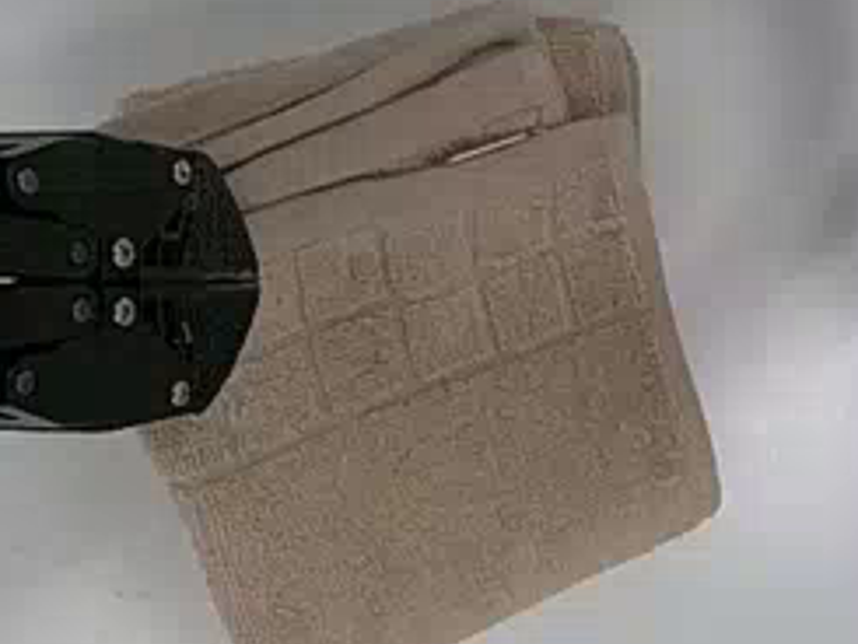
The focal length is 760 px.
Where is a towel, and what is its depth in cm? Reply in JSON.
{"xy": [446, 449], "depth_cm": 26.0}
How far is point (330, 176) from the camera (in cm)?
23.6
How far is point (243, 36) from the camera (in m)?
0.24
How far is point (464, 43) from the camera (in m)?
0.25
